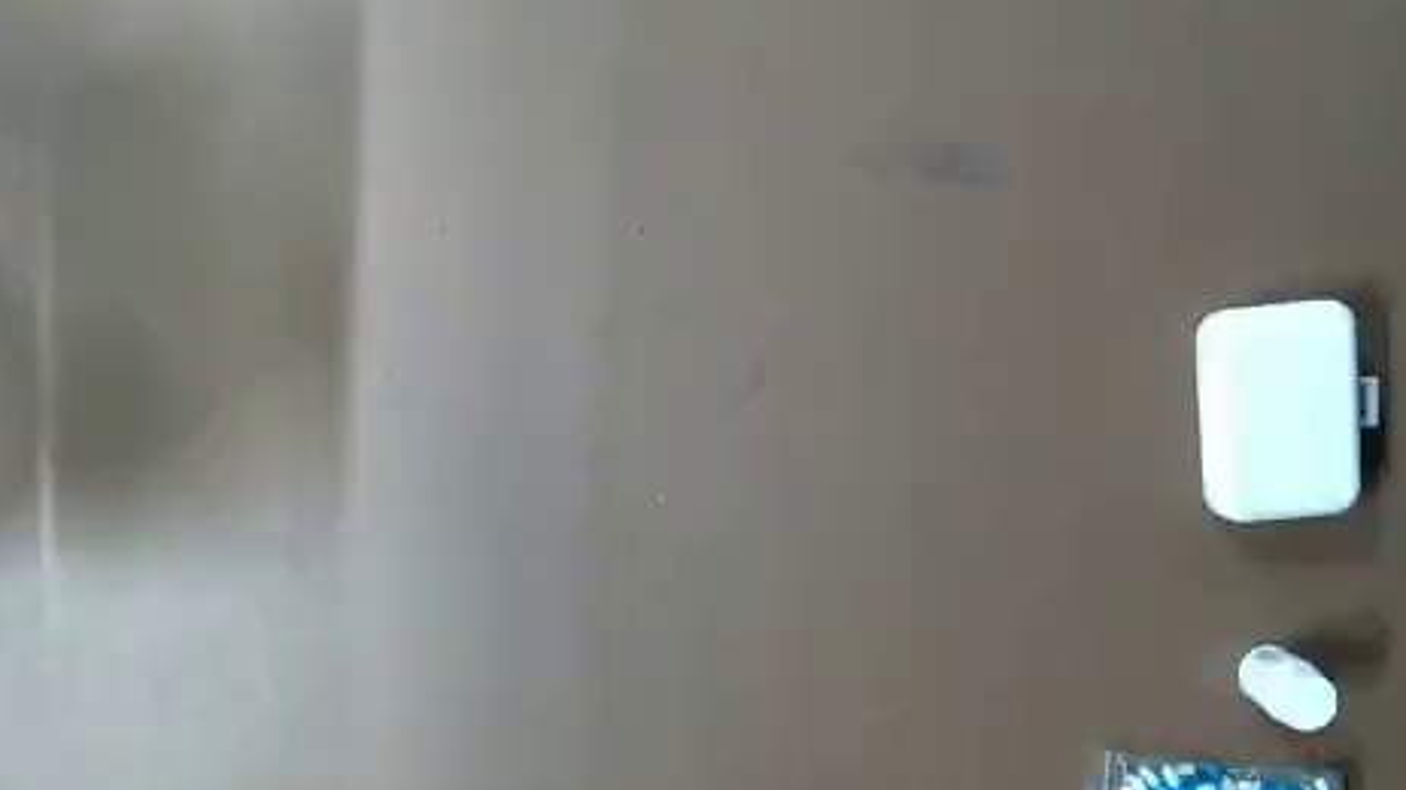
- Poking the rounded white box at 1279,414 so it moves away from the image's vertical centre line: left or right side?
- left
- Which side of the image is free of the rounded white box at 1279,414, right or left?
- left
